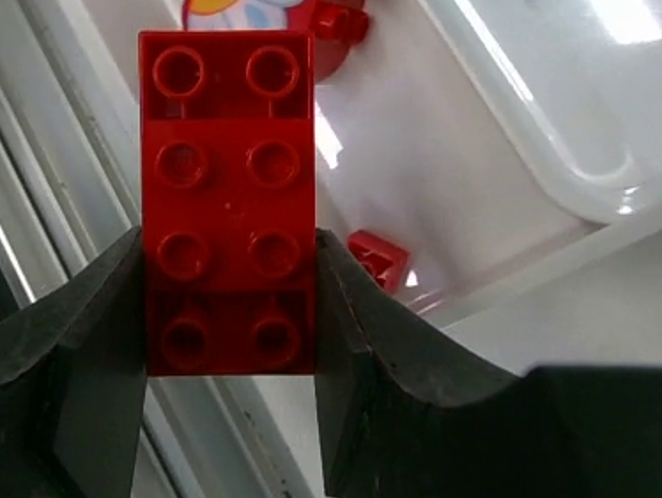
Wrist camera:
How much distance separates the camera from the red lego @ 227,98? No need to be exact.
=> Depth: 126mm.
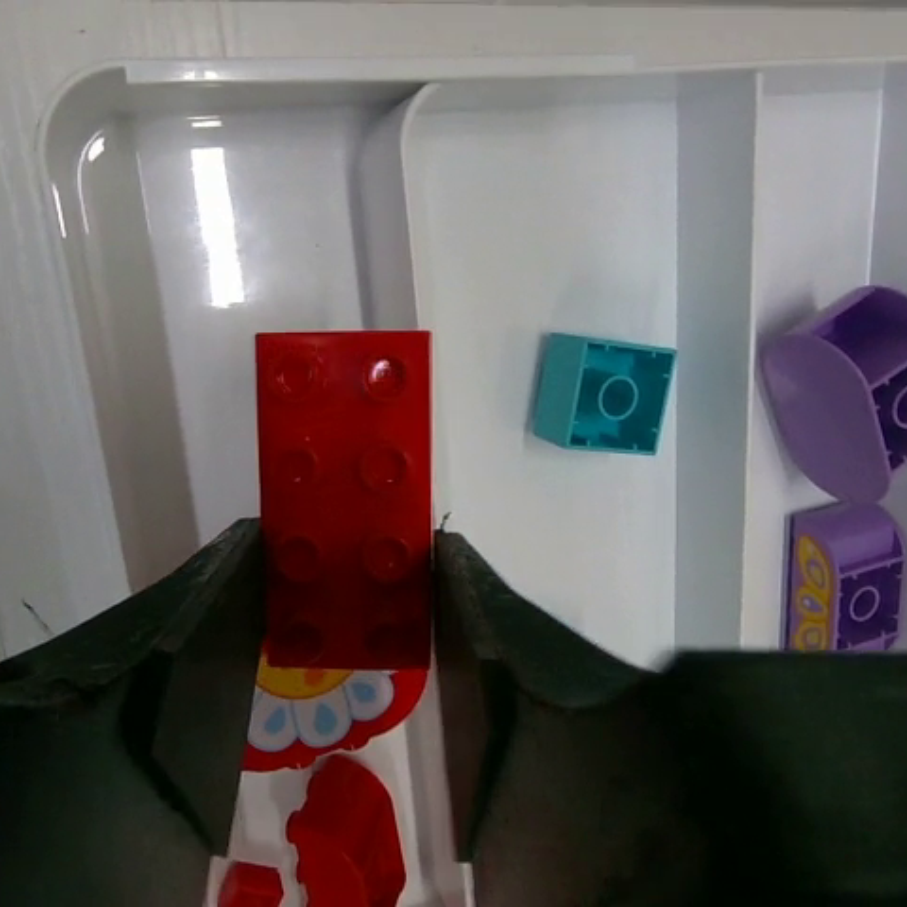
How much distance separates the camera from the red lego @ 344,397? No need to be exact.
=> Depth: 137mm.
